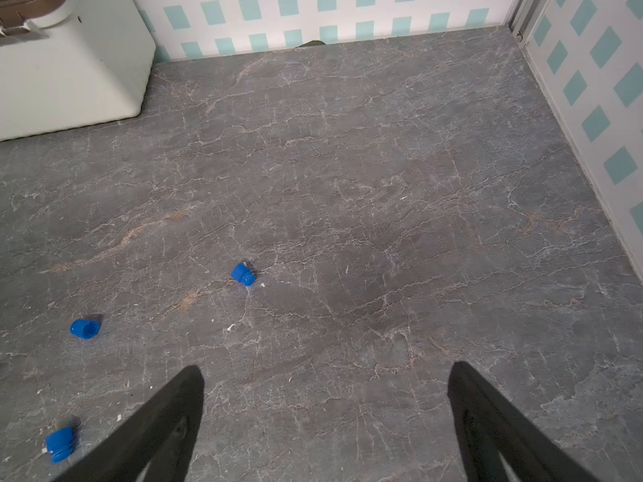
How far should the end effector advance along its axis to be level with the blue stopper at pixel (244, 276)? 15.9 cm from the fingertips.
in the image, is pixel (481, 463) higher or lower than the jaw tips Pixel (481, 463) is lower in the image.
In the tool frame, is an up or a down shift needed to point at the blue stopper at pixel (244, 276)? Shift down.
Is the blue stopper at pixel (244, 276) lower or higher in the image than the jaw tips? The blue stopper at pixel (244, 276) is higher in the image.
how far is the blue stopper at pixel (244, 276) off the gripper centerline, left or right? Probably 7.9 cm left.
